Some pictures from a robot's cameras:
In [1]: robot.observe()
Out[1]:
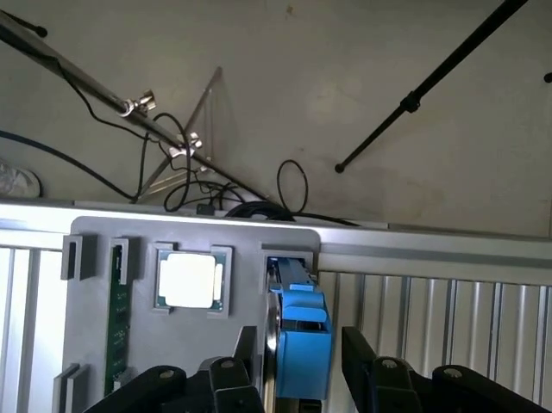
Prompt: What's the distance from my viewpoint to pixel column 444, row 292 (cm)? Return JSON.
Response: {"value_cm": 29}

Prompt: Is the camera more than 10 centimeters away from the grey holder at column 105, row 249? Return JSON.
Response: {"value": true}

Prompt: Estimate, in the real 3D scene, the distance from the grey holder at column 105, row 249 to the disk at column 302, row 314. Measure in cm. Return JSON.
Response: {"value_cm": 22}

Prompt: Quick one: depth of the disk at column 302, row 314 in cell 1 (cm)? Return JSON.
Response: {"value_cm": 12}

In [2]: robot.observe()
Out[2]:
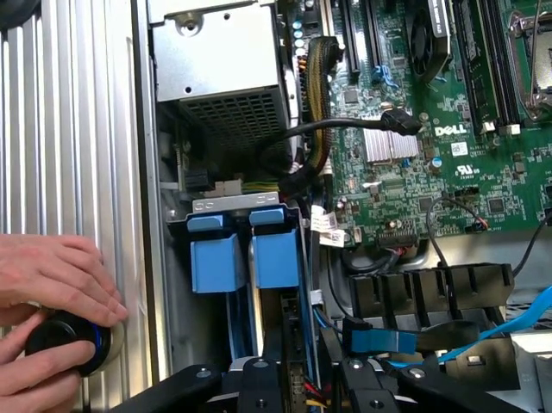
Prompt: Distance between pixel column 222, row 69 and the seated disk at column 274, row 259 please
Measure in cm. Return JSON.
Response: {"value_cm": 10}

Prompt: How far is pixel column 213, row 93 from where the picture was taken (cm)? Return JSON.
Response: {"value_cm": 17}

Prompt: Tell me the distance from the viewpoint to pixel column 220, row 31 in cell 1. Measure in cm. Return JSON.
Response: {"value_cm": 114}

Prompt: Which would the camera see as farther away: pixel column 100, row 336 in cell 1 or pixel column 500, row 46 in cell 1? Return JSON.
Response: {"value": "pixel column 500, row 46 in cell 1"}

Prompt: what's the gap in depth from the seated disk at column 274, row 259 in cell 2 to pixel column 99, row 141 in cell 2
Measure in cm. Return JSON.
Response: {"value_cm": 19}

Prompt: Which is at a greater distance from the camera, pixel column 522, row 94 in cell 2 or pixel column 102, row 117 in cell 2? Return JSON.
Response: {"value": "pixel column 102, row 117 in cell 2"}

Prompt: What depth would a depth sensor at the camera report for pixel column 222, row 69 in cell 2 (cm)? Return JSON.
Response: {"value_cm": 17}

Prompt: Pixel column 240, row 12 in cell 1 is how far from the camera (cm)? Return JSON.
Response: {"value_cm": 115}

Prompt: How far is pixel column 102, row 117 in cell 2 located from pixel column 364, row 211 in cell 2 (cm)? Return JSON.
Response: {"value_cm": 29}

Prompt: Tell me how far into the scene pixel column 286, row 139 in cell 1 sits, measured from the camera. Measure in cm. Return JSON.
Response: {"value_cm": 114}

